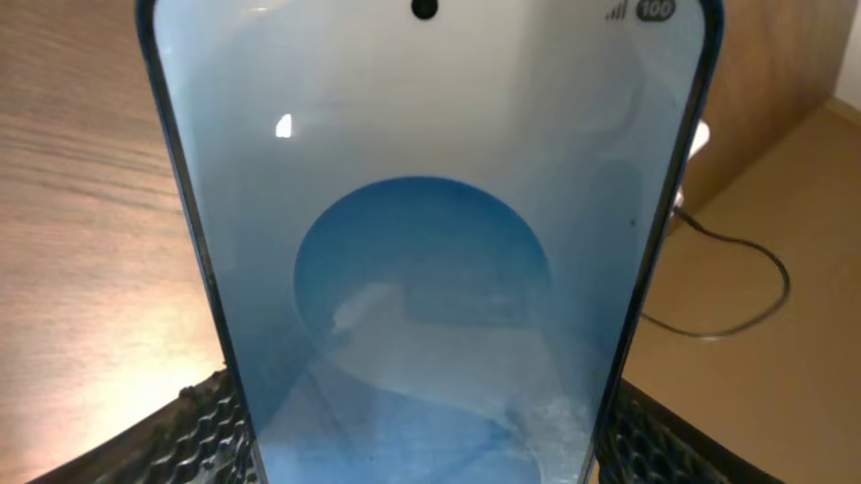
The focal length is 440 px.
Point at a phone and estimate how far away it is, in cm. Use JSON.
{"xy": [428, 145], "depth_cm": 6.7}
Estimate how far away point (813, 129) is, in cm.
67.9
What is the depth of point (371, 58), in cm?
6.1
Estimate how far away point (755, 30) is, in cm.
38.8
